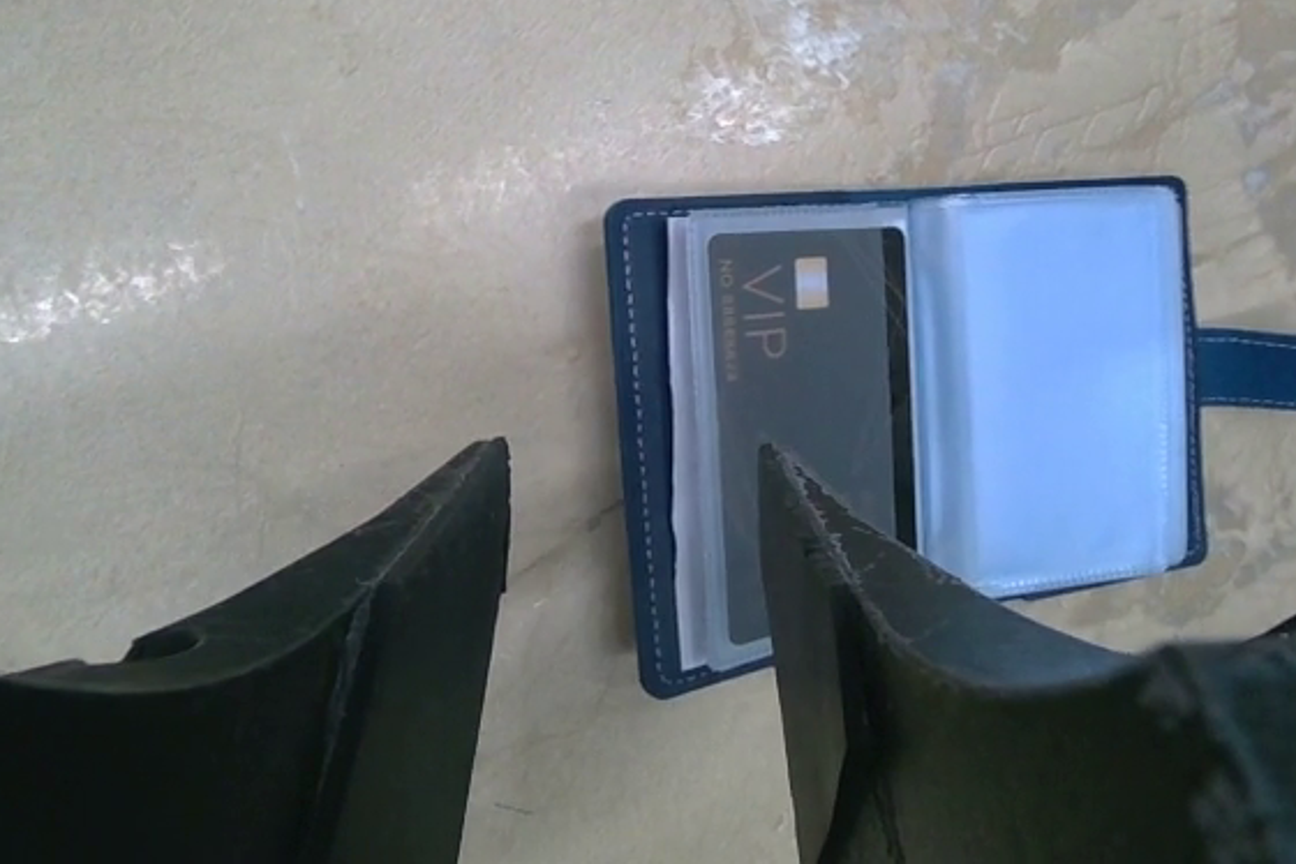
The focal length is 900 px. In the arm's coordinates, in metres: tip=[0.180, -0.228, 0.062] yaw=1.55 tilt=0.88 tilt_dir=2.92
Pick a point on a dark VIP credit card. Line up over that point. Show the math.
Dark VIP credit card: pixel (812, 338)
Going straight down, the gripper lands at: (583, 431)
Gap right in the image ≈ 0.048 m
Gap up in the image ≈ 0.021 m
Image right, in the arm's axes = (cos(yaw), sin(yaw)) = (cos(1.55), sin(1.55)) = (0.021, 1.000)
Image up, in the arm's axes = (-sin(yaw), cos(yaw)) = (-1.000, 0.021)
Move = gap right · image right + gap up · image up = 0.048 · (0.021, 1.000) + 0.021 · (-1.000, 0.021) = (-0.020, 0.048) m
Goal = tip + move = (0.180, -0.228) + (-0.020, 0.048) = (0.160, -0.180) m
Distance to move = √((-0.020)² + 0.048²) = 0.052 m
Already lined up (within 0.02 m)? 0.052 ≥ 0.02, so no
